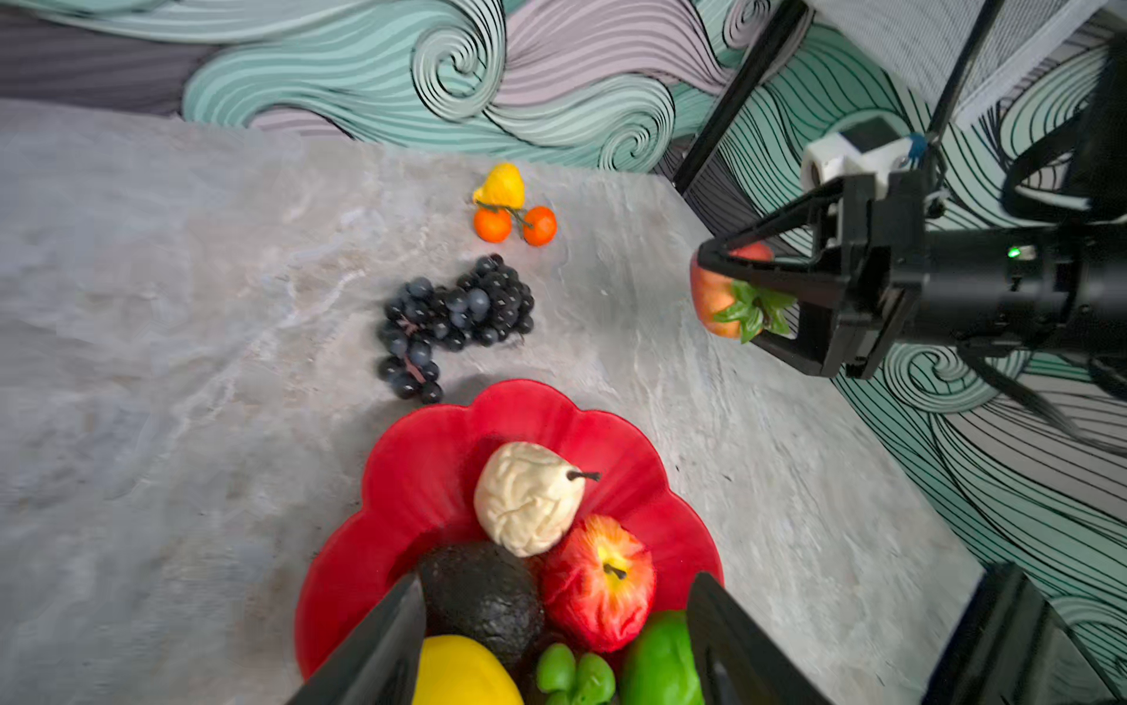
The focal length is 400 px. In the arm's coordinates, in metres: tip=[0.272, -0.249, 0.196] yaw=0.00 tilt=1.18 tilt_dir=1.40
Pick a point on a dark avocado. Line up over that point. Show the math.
Dark avocado: at (482, 595)
Going straight down, the gripper lands at: (457, 641)
Offset right in the image: about 0.013 m
Offset up in the image: about 0.021 m
Image right, in the arm's axes = (cos(yaw), sin(yaw)) = (cos(0.00), sin(0.00)) = (1.000, 0.000)
Image up, in the arm's axes = (-sin(yaw), cos(yaw)) = (0.000, 1.000)
Move = offset right * image right + offset up * image up = 0.013 * (1.000, 0.000) + 0.021 * (0.000, 1.000) = (0.013, 0.021) m
Goal = tip + move = (0.272, -0.249) + (0.013, 0.021) = (0.285, -0.228) m
Length of the move = sqrt(0.013^2 + 0.021^2) = 0.025 m
Lined up already (within 0.02 m)? 0.025 >= 0.02, so no
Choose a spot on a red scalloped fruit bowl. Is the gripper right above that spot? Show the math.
Red scalloped fruit bowl: at (427, 470)
Going straight down, the gripper lands at: (457, 641)
Offset right in the image: about -0.026 m
Offset up in the image: about 0.090 m
Image right, in the arm's axes = (cos(yaw), sin(yaw)) = (cos(0.00), sin(0.00)) = (1.000, 0.000)
Image up, in the arm's axes = (-sin(yaw), cos(yaw)) = (0.000, 1.000)
Move = offset right * image right + offset up * image up = -0.026 * (1.000, 0.000) + 0.090 * (0.000, 1.000) = (-0.026, 0.090) m
Goal = tip + move = (0.272, -0.249) + (-0.026, 0.090) = (0.246, -0.159) m
Length of the move = sqrt((-0.026)^2 + 0.090^2) = 0.094 m
Lined up (within 0.02 m)? 0.094 >= 0.02, so no
